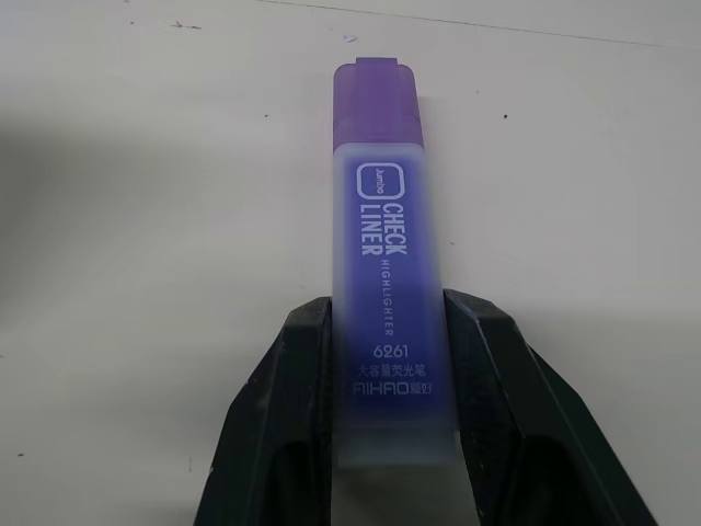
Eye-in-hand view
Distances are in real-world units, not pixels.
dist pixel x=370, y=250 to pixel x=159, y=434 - 63 millimeters
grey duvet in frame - false
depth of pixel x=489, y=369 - 67 millimeters
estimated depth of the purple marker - 86 millimeters
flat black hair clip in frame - false
